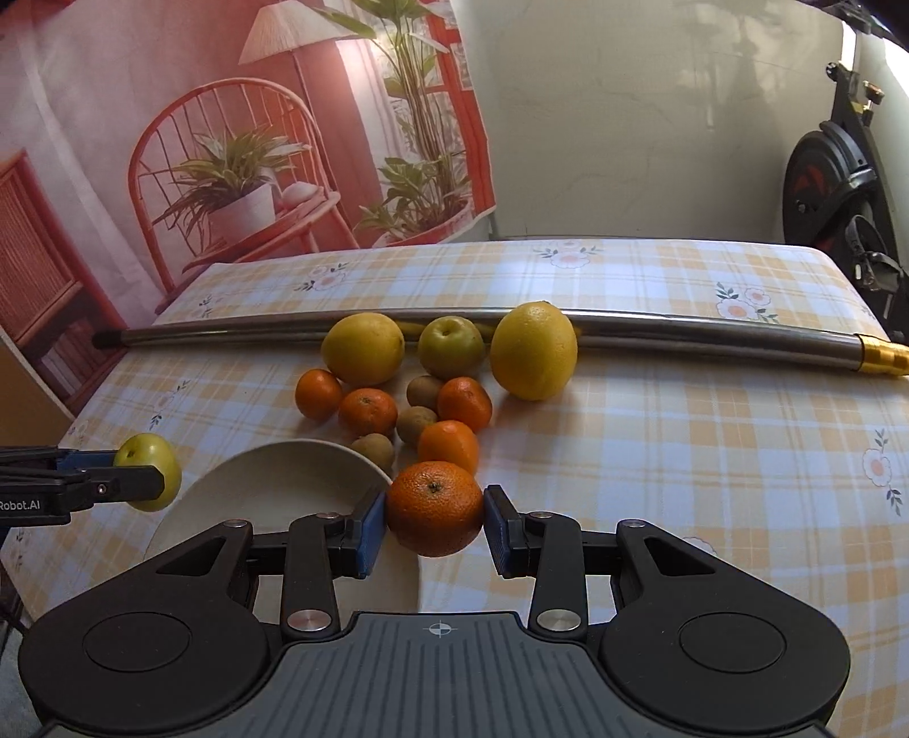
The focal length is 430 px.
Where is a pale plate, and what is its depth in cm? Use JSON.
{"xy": [272, 485], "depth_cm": 26.9}
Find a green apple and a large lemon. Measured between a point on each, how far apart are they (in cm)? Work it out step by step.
Green apple: pixel (449, 349), depth ≈ 28.0 cm
Large lemon: pixel (534, 342), depth ≈ 24.8 cm
Difference in the image plane ≈ 5.0 cm
Depth difference = 28.0 − 24.8 = 3.2 cm
Straight-line distance = √(difference in the image plane² + depth difference²) = √(5.0² + 3.2²) = 5.9 cm
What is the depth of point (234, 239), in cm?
73.6
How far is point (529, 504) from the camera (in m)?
0.231
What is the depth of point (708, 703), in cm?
3.5
